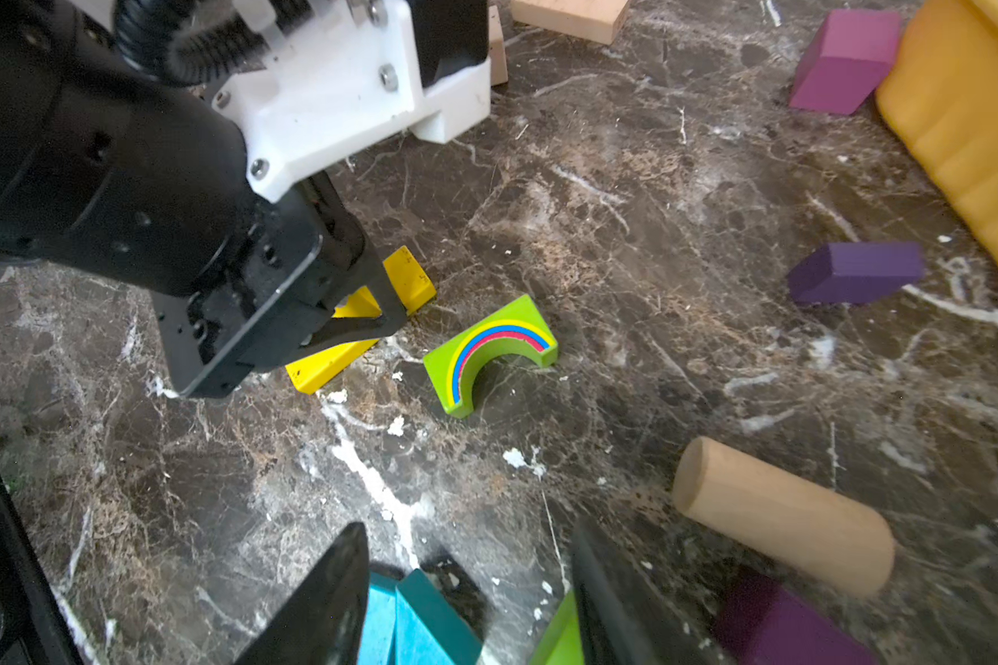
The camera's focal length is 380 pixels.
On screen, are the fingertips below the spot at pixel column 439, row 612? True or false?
false
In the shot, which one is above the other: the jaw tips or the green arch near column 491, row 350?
the green arch near column 491, row 350
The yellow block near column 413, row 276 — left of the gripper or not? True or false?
true
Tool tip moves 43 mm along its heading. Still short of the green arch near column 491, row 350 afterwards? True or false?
true
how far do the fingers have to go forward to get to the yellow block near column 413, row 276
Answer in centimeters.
13 cm
